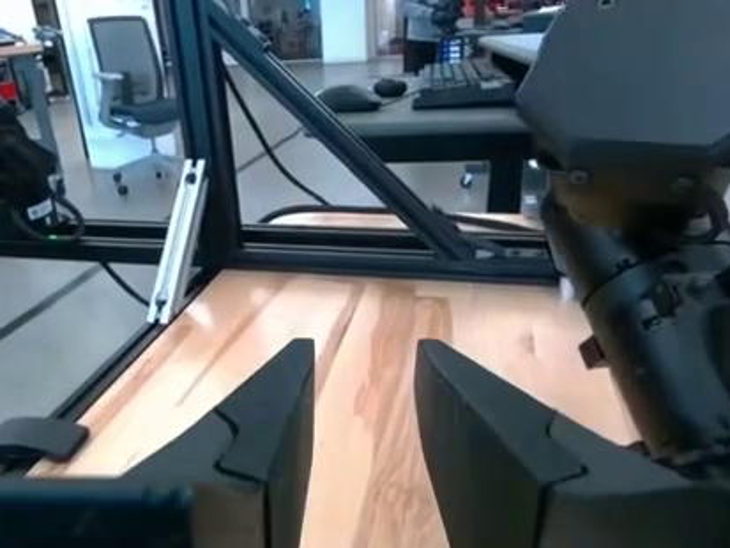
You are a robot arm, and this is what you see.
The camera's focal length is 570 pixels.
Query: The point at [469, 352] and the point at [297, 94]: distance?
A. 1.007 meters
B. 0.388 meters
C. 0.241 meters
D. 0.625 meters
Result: C
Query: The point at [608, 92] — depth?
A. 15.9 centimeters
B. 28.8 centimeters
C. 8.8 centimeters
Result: A
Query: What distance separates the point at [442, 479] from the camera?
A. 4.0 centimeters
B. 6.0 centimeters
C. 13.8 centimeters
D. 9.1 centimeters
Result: D
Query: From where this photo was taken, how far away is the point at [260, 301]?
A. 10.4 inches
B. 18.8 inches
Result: B
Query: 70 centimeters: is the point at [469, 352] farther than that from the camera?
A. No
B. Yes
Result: A
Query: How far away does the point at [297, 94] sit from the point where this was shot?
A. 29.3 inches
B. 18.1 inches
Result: B
